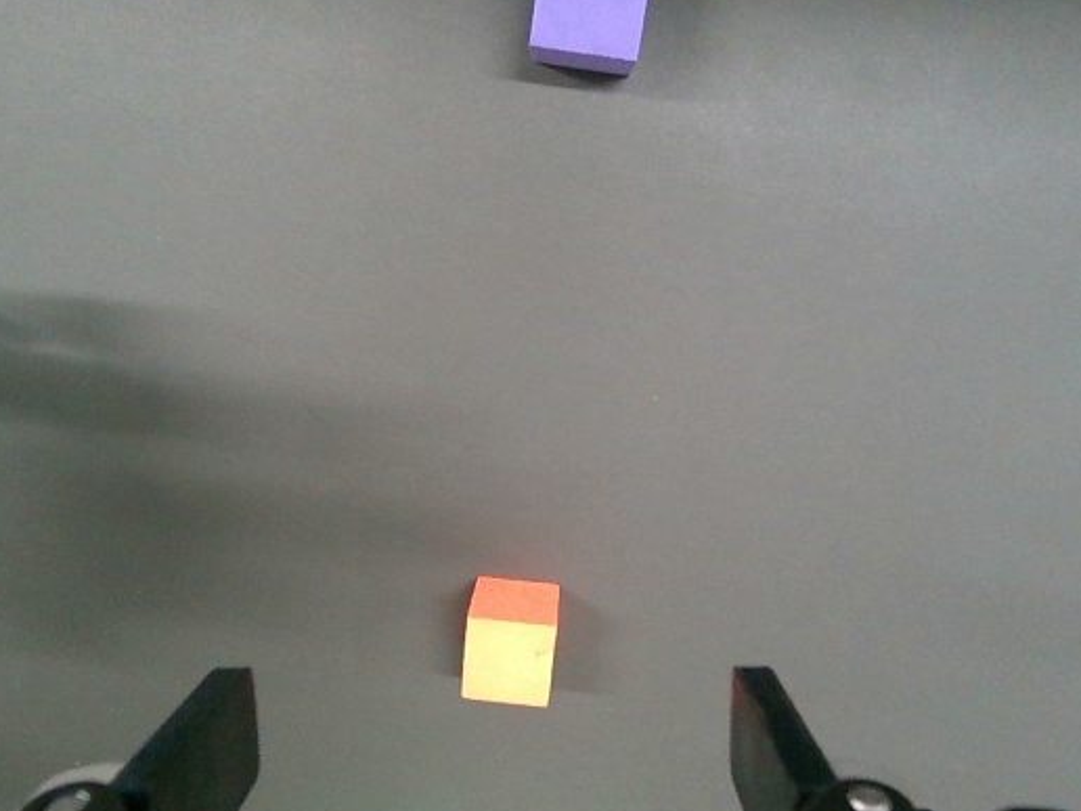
Question: how wide the orange block @ (x=510, y=642) is?
Answer: approximately 6.4cm

Question: Estimate the camera's range to the orange block @ (x=510, y=642).
Answer: approximately 54.6cm

Question: I want to know how far the purple block @ (x=589, y=3) is from the camera.
Answer: approximately 44.5cm

